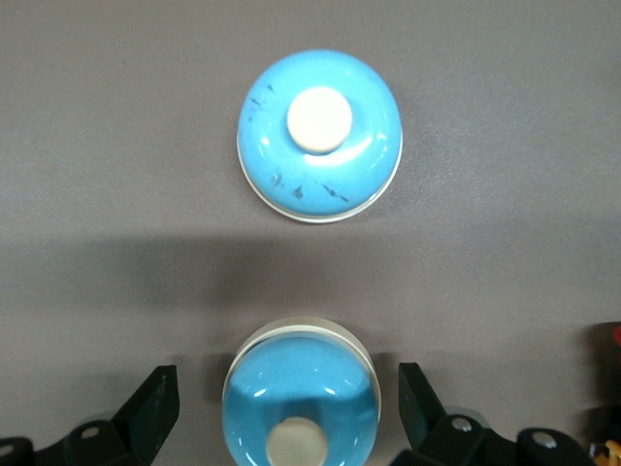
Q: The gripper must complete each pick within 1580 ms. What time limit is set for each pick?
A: 1580 ms
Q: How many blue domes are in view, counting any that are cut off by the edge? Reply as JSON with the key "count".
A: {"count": 2}
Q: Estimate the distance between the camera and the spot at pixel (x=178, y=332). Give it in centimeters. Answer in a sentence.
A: The distance between the lens and the spot at pixel (x=178, y=332) is 15.8 centimeters.
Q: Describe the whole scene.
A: A pair of shiny blue, bell-like domes with white knobs and pale rims sit on a plain grey-brown surface, one above the other in the view. Black gripper fingers reach in on either side of the lower one, which is cut off by the bottom edge. Small parts of red and orange items show at the right edge.
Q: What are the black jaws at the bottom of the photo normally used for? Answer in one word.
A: Gripping
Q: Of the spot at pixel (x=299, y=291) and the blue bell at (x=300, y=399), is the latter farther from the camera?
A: no
